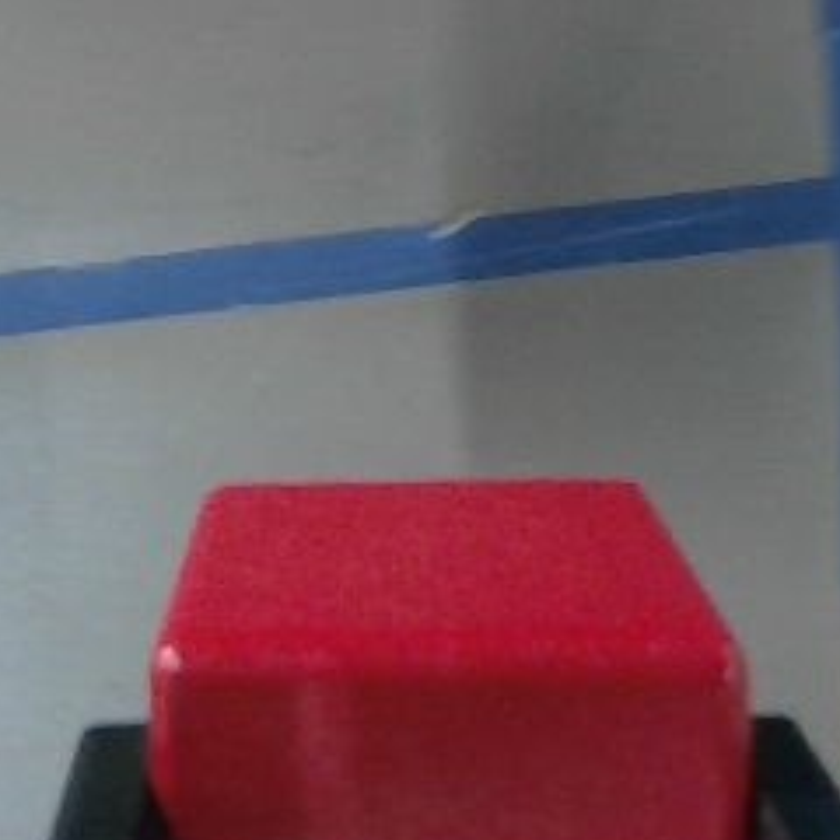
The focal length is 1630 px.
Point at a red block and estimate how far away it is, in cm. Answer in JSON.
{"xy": [453, 726], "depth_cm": 13.6}
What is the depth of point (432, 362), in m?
0.256
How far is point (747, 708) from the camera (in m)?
0.138
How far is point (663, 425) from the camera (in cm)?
25.7
